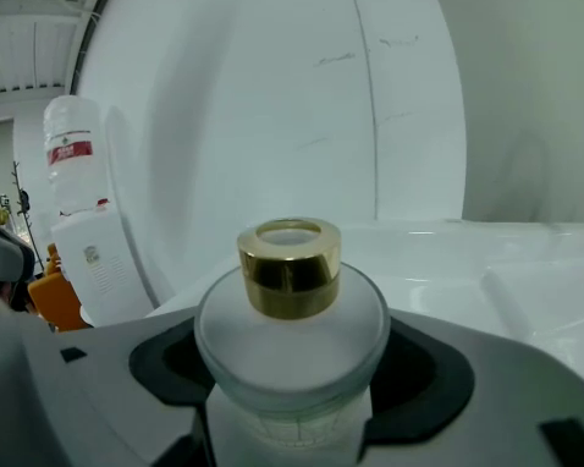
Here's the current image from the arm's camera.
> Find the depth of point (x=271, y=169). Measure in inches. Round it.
9 in.
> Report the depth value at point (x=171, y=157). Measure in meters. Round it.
0.35 m.
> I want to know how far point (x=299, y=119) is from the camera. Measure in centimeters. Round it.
20 cm.
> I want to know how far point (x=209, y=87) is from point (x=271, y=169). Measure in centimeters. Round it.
19 cm.
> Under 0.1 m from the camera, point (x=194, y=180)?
No.
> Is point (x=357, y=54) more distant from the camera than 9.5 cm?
Yes.
